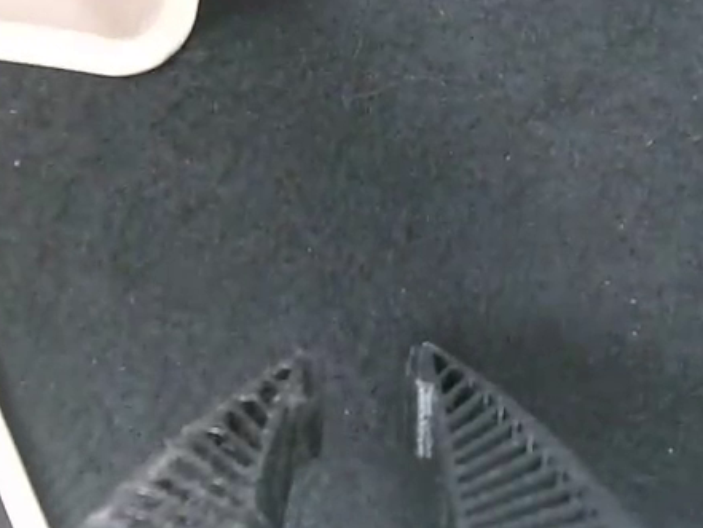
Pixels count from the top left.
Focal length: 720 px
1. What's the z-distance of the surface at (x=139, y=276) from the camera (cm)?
16.6 cm.
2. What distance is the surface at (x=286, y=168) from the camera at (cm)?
17.0 cm.
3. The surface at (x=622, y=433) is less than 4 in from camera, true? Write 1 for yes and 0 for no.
0
